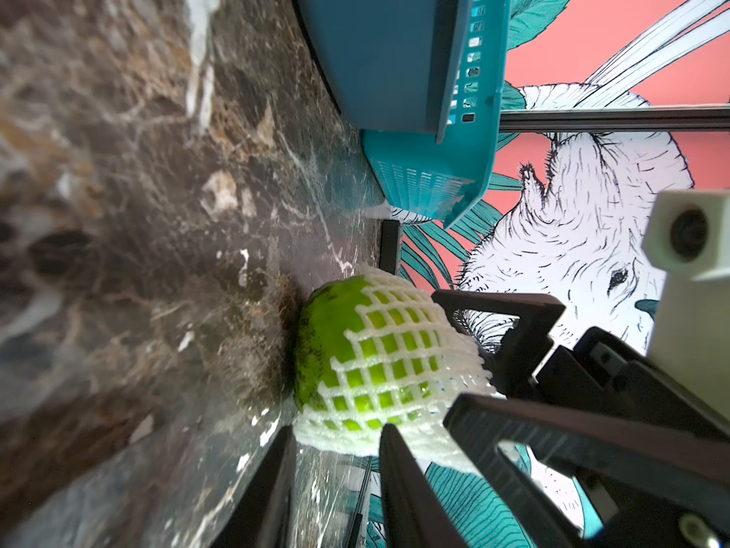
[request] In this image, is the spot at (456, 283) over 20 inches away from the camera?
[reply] yes
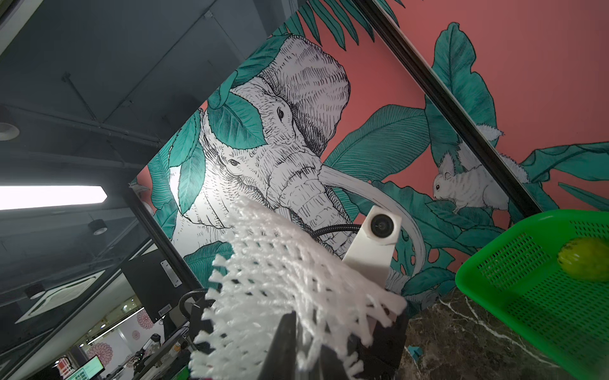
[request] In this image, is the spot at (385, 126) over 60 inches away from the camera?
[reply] no
